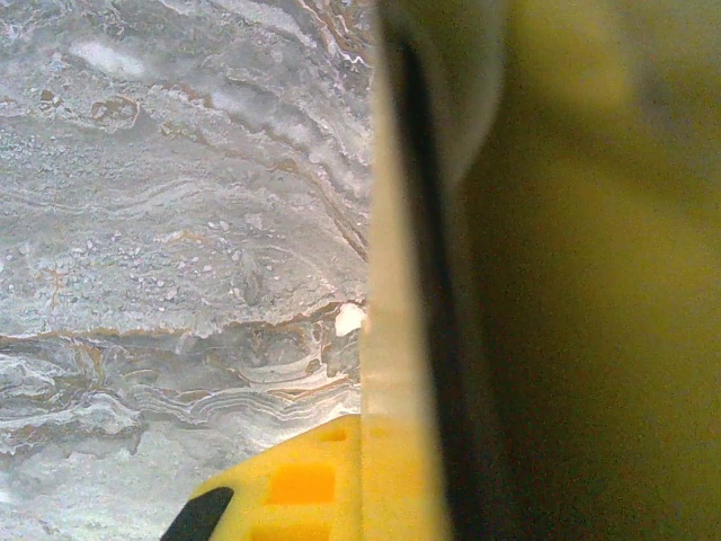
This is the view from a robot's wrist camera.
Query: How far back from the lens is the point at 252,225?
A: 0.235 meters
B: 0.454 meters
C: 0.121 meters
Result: A
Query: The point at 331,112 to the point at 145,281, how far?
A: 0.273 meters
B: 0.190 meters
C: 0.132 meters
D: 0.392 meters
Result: C
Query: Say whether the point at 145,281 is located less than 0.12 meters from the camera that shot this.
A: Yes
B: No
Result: B
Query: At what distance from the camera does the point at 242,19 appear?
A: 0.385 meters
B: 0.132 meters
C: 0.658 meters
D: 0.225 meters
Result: D
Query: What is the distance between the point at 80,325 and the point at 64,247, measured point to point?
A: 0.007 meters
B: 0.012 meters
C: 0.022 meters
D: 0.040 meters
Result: D
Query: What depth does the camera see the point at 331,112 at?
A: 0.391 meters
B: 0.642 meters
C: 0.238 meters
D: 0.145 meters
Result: C
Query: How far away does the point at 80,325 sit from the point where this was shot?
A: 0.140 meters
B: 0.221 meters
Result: B
